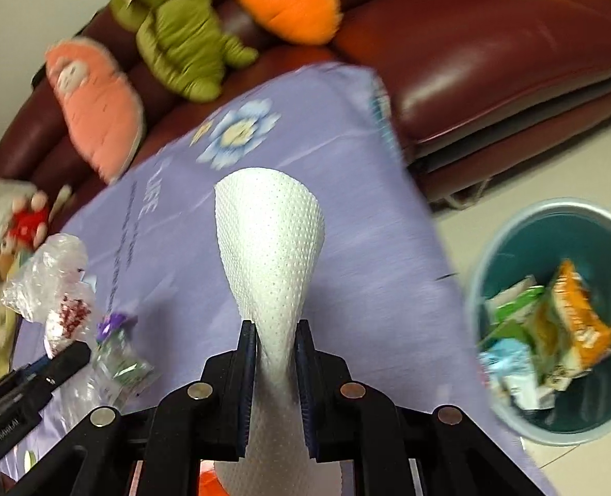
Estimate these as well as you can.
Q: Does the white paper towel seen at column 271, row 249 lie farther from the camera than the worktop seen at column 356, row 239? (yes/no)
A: No
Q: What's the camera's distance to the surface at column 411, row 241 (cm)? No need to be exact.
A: 24 cm
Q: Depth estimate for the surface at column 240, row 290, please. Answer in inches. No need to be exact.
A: 5 in
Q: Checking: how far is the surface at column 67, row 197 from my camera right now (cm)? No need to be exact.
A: 100 cm
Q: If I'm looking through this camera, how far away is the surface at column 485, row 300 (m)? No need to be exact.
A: 0.33 m
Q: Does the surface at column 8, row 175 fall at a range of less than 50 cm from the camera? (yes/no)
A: No
